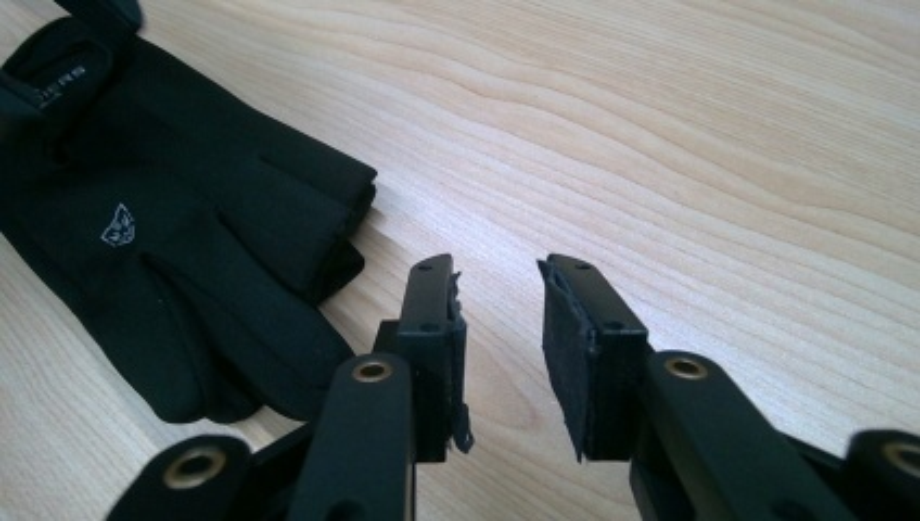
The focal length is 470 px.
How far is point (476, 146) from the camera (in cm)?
20.1
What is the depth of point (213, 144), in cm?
17.9
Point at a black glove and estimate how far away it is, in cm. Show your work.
Location: (183, 211)
Opposite edges: (101, 343), (239, 102)
Apparent span = sqrt((239 - 101)**2 + (343 - 102)**2) = 278 px
Real span ~ 10.3 cm
Depth = focal length * real span / apparent span = 470 * 10.3 / 278 = 17.4 cm
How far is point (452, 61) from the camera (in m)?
0.229
